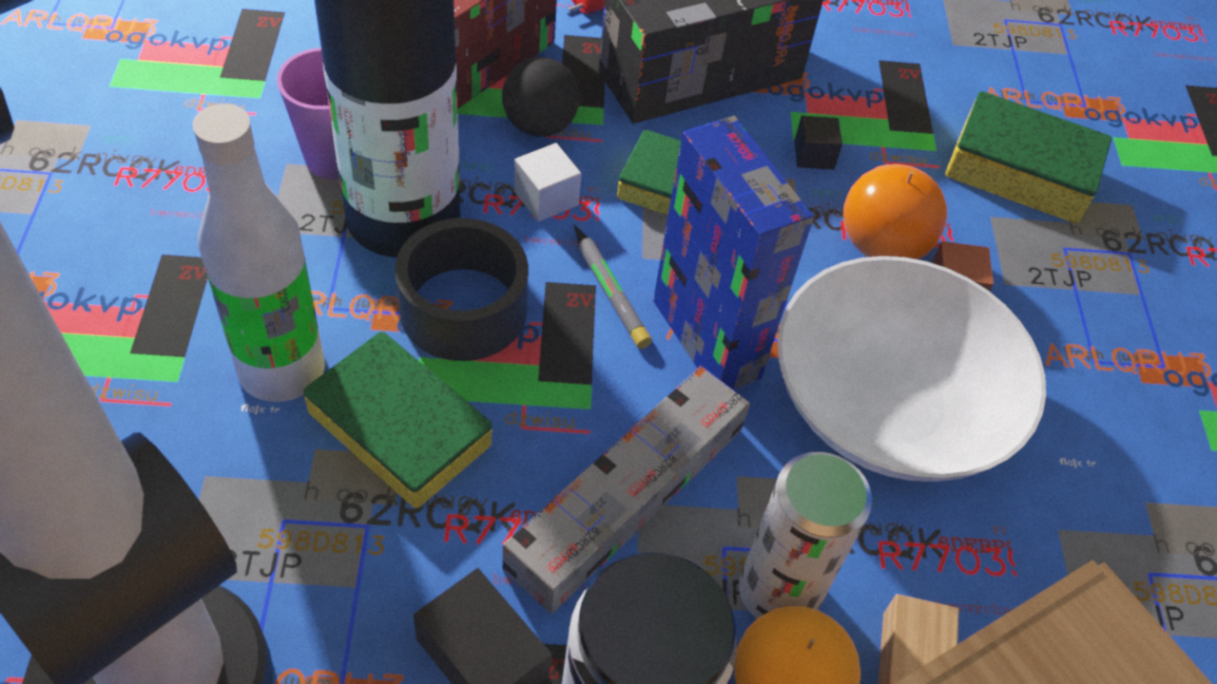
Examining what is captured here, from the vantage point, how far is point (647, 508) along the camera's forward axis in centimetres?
76.7

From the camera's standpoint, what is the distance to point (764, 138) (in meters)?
1.012

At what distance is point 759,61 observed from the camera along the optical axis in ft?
3.333

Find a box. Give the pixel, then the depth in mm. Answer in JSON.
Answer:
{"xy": [728, 252], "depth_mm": 756}

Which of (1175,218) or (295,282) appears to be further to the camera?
(1175,218)

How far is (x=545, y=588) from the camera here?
0.724 m

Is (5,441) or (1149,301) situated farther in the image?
(1149,301)

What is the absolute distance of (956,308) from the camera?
87.6 cm

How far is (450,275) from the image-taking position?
89.8 cm

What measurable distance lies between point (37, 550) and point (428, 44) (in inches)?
15.50

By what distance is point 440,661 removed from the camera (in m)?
0.707

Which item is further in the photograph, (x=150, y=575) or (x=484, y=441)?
(x=484, y=441)

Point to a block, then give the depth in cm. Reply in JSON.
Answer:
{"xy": [480, 636], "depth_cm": 69.3}

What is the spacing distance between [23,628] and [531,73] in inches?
22.87

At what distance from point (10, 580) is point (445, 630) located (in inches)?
9.91

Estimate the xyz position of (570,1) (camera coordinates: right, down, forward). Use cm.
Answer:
(-3.4, -31.2, 109.8)

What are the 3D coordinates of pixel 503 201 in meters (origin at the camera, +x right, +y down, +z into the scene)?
(-0.083, -0.111, 0.946)

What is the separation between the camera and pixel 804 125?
0.979 m

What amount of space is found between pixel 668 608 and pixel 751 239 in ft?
0.751
